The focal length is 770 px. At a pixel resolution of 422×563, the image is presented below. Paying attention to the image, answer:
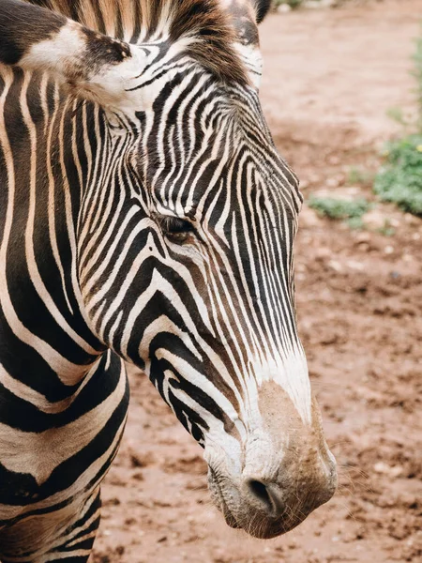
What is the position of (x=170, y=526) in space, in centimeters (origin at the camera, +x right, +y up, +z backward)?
(-22, -131, -412)

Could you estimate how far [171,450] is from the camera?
4.69m

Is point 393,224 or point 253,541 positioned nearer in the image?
point 253,541

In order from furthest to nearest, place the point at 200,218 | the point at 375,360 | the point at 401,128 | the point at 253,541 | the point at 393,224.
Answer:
the point at 401,128, the point at 393,224, the point at 375,360, the point at 253,541, the point at 200,218

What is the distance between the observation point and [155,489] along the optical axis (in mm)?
4398

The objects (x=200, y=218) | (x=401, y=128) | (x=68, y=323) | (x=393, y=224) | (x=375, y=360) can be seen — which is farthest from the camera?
(x=401, y=128)

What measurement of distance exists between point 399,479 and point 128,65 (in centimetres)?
331

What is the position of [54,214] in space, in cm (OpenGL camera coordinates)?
(-45, 19, -221)

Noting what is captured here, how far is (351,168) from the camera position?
8.23 meters

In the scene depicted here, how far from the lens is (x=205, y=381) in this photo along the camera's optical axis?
196 cm

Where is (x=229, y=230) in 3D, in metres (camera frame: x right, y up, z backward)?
(0.05, 0.13, -1.92)

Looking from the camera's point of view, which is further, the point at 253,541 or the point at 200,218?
the point at 253,541

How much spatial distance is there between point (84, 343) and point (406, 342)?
13.2 feet

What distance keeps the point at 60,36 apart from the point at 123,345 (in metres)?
0.81

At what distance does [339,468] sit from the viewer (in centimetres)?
222

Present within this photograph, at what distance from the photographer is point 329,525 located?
4133 millimetres

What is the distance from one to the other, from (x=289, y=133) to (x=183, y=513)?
597 cm

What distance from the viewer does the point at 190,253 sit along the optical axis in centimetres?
194

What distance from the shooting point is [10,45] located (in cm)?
193

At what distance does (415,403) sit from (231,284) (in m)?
3.65

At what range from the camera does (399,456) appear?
15.3 feet

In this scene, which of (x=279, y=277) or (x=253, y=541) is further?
(x=253, y=541)

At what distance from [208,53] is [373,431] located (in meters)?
3.42
